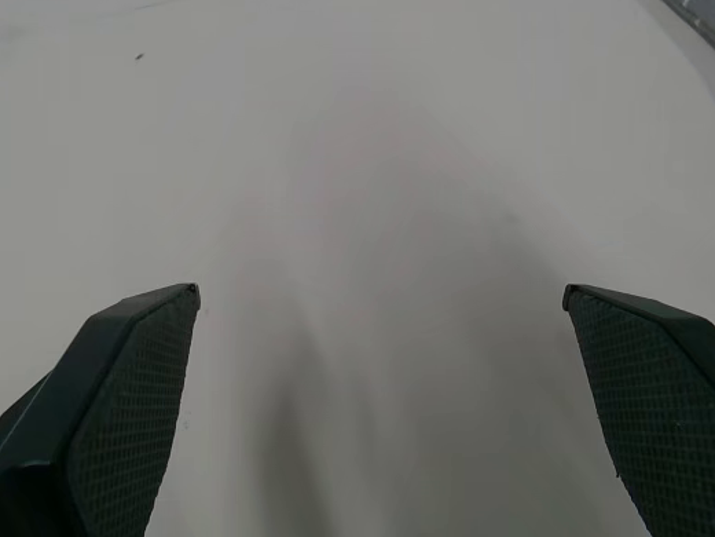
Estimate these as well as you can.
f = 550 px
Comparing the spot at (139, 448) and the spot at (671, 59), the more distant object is the spot at (671, 59).
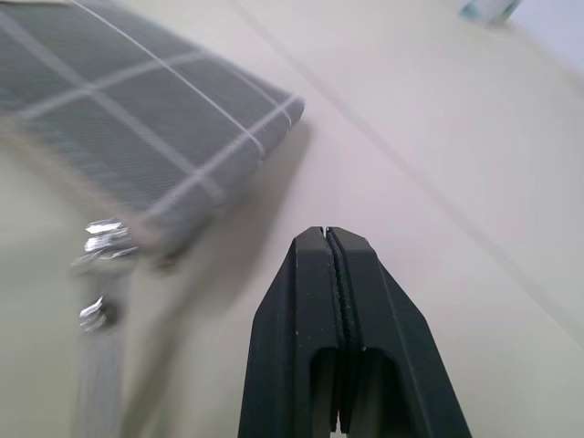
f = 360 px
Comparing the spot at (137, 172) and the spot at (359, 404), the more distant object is the spot at (137, 172).
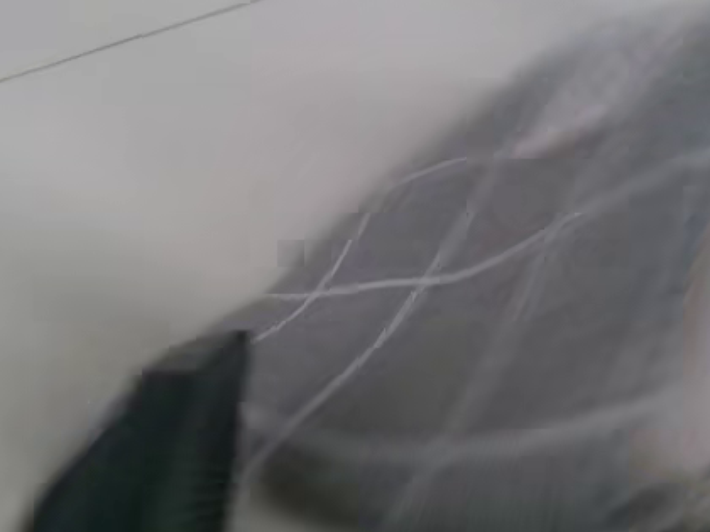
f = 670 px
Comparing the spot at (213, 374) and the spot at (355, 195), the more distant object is the spot at (355, 195).
